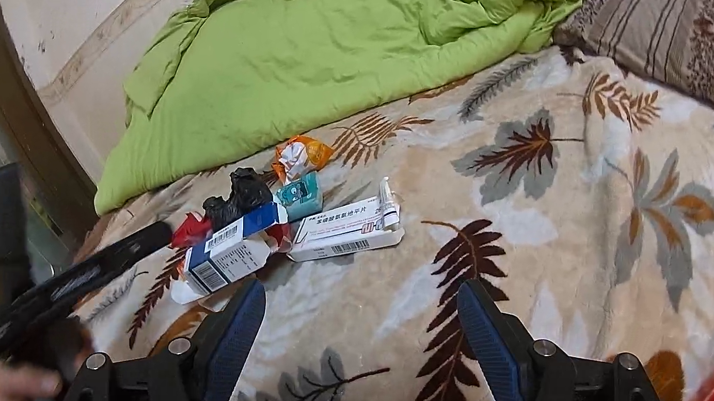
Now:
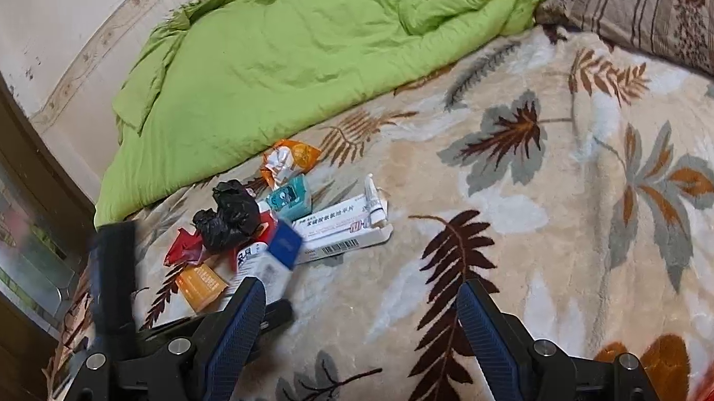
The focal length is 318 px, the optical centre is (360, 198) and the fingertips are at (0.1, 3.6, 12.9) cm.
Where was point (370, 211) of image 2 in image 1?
[383, 213]
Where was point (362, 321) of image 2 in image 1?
[370, 320]
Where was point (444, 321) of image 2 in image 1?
[454, 325]
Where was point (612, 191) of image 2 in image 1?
[620, 211]
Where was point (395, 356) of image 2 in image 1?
[403, 357]
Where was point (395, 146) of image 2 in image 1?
[410, 152]
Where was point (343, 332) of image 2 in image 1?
[351, 330]
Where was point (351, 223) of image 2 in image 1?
[363, 224]
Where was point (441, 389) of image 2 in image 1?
[448, 391]
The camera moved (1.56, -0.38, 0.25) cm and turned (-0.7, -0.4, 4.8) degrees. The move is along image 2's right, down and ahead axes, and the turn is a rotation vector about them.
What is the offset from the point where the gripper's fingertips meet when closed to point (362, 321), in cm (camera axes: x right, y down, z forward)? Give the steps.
In image 1: (370, 320)
Lens distortion: too large to triangulate
Depth ~ 22.0 cm
Right of the camera ~ 0.1 cm
Down from the camera ~ 9.0 cm
From the fingertips = (right, down, depth) - fingertips = (0.1, 9.0, 22.0) - (0.1, 3.6, 12.9) = (0.0, 5.4, 9.1) cm
Between the fingers? no
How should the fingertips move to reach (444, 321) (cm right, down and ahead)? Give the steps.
In image 1: (454, 325)
Lens distortion: too large to triangulate
Depth ~ 19.1 cm
Right of the camera ~ 5.5 cm
Down from the camera ~ 8.0 cm
From the fingertips = (right, down, depth) - fingertips = (5.5, 8.0, 19.1) - (0.1, 3.6, 12.9) = (5.4, 4.4, 6.2) cm
Between the fingers? no
